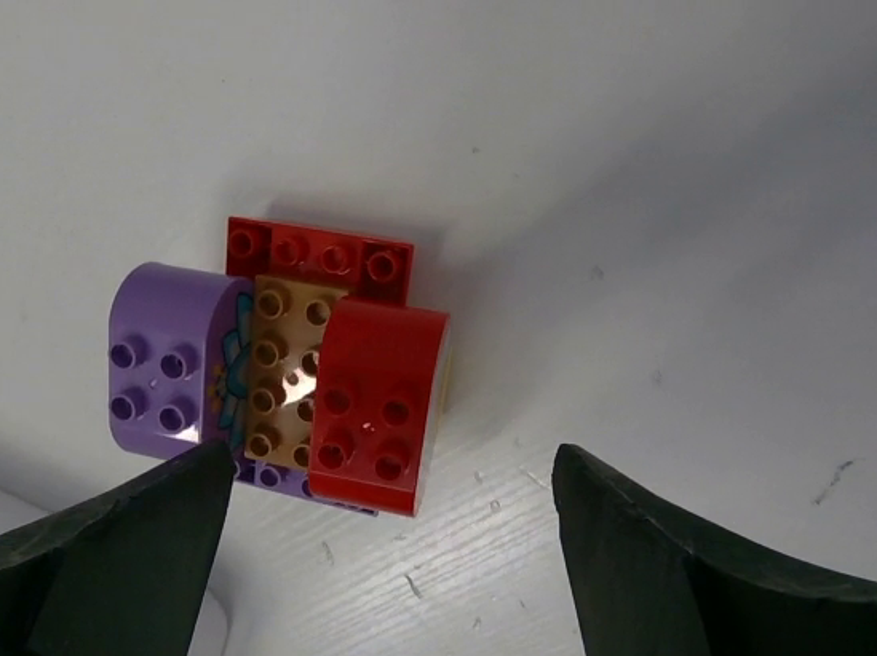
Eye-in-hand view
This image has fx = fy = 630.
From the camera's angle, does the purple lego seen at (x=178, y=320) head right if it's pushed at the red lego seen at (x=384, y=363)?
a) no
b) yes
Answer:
b) yes
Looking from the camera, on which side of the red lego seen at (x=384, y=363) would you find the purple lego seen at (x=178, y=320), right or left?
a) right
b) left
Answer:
b) left
